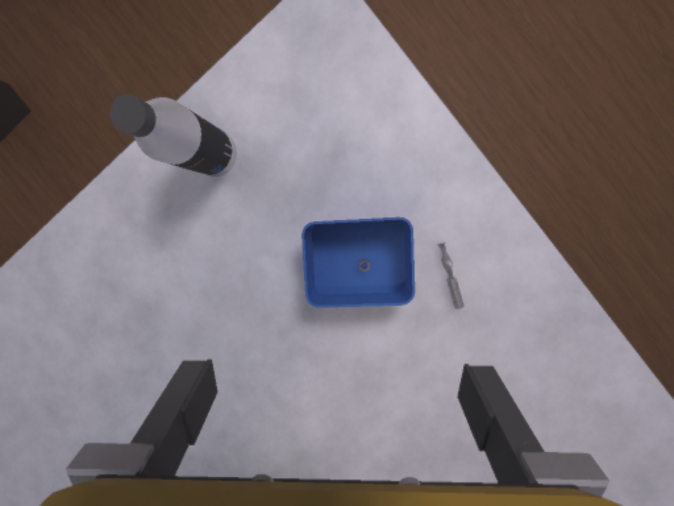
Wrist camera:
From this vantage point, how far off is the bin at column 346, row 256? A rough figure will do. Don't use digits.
Forty-one centimetres.

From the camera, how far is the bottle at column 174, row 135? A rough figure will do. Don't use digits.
Twenty-nine centimetres.

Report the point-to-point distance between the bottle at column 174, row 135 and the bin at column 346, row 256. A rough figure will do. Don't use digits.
Twenty-two centimetres.

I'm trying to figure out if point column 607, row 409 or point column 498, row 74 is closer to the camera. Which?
Point column 607, row 409.

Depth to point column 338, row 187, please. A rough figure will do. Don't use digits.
Forty centimetres.

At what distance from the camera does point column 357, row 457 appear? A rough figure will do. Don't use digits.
Forty-three centimetres.

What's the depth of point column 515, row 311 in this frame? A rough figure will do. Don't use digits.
Forty centimetres.

